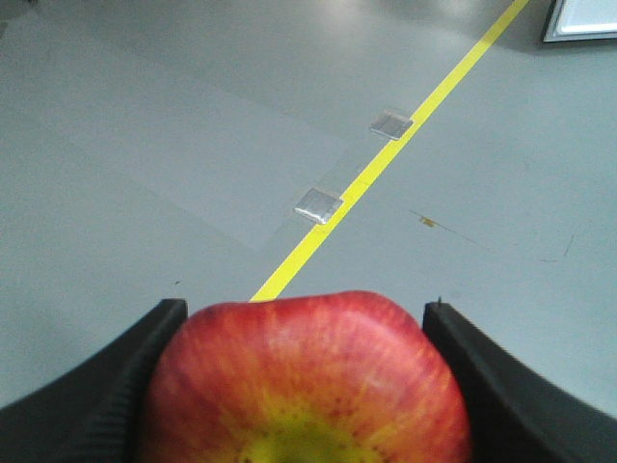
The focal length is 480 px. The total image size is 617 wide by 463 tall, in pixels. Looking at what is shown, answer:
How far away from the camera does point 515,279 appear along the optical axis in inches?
49.70

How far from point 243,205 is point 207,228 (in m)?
0.133

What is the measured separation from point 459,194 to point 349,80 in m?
0.703

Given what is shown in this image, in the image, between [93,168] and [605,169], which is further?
[93,168]

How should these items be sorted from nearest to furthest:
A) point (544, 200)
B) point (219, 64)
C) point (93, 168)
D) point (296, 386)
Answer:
point (296, 386)
point (544, 200)
point (93, 168)
point (219, 64)

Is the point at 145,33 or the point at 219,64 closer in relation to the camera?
the point at 219,64

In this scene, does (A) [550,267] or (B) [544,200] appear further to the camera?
(B) [544,200]

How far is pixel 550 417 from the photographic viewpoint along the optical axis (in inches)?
2.95

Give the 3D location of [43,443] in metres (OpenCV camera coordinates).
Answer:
(-0.038, 0.033, 0.068)

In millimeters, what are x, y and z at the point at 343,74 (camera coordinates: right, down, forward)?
(142, -564, 1919)

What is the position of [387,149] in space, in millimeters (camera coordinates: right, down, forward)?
(268, -221, 1619)

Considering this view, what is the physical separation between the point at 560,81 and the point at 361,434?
1.984 m

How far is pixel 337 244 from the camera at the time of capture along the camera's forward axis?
1.384m

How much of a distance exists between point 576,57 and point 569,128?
436 mm

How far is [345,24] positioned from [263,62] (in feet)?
1.435

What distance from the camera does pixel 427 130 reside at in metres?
1.663

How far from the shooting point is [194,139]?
5.716 feet

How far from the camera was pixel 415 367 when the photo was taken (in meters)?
0.094

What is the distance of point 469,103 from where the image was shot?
173.4 cm

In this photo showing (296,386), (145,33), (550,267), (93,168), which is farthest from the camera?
(145,33)

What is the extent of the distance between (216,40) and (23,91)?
2.769 ft

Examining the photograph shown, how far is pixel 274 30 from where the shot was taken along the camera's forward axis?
7.163 ft

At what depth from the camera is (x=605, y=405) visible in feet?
3.419
